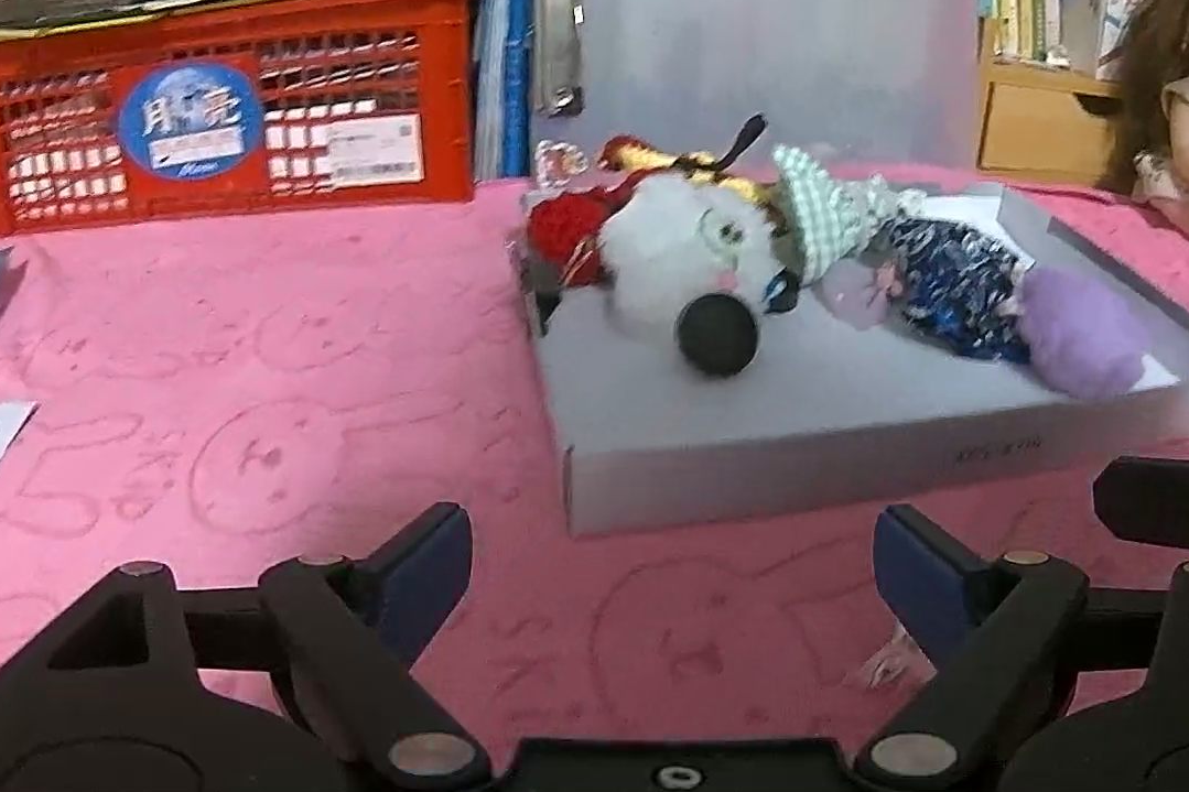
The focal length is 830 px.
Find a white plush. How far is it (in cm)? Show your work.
Pixel: (683, 241)
Edges: (606, 269), (771, 229)
Span in the image = sqrt((771 - 606)^2 + (269 - 229)^2) = 170 px
Actual span ≈ 7.5 cm
Distance = focal length * actual span / span in the image = 830 * 7.5 / 170 = 36.6 cm
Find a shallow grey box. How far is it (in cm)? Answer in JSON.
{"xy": [879, 436], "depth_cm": 25.2}
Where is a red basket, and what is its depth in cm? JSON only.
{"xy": [328, 98], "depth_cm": 46.3}
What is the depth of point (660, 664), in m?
0.208
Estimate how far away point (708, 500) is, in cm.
24.9
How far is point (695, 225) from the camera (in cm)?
35.9
